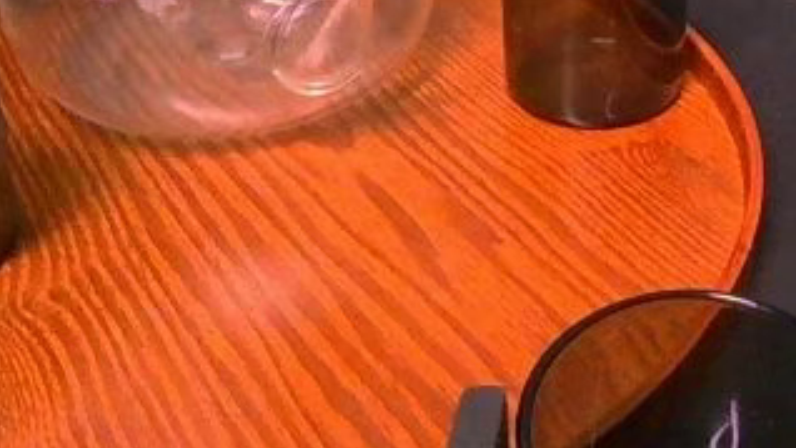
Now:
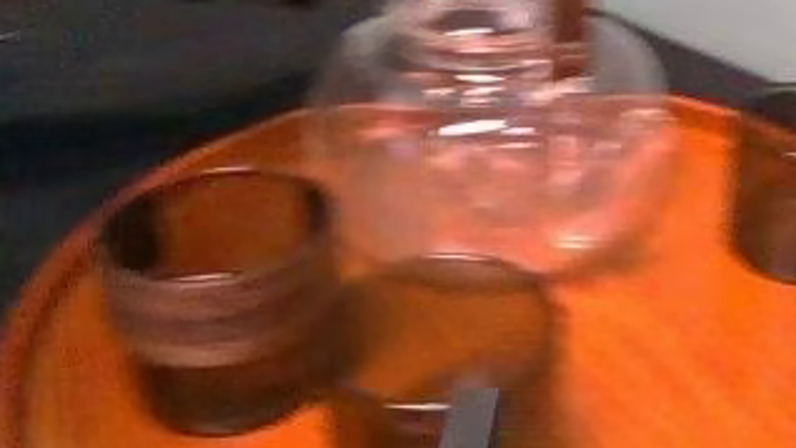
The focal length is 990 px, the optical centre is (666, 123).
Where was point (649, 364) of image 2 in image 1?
[400, 220]
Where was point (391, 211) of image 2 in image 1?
[94, 62]
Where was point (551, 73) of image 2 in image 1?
out of view
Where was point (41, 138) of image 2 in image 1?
out of view
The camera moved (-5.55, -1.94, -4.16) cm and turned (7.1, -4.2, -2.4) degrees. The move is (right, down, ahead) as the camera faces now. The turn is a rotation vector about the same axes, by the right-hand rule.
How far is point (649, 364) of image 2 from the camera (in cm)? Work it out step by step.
Same point in image 1: (400, 220)
Lens distortion: small
Corrected for the turn = (400, 220) rotated by (-7.1, 4.2, 2.4) degrees = (466, 333)
Disparity in x = 466 - 649 = -183 px
Pixels from centre = 466 - 666 = -200 px
Depth = (focal length * move right - pixels from centre * move ahead) / disparity = (990 * (-5.55) - (-200) * (-4.16)) / (-183) = (-5494.5 - 832) / (-183) = -6326.5 / (-183) = 34.6 cm
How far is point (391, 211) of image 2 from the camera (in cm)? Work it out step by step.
Same point in image 1: (94, 62)
Lens distortion: small
Corrected for the turn = (94, 62) rotated by (-7.1, 4.2, 2.4) degrees = (188, 163)
Disparity in x = 188 - 391 = -203 px
Pixels from centre = 188 - 666 = -478 px
Depth = (focal length * move right - pixels from centre * move ahead) / disparity = (990 * (-5.55) - (-478) * (-4.16)) / (-203) = (-5494.5 - 1988.48) / (-203) = -7482.98 / (-203) = 36.9 cm
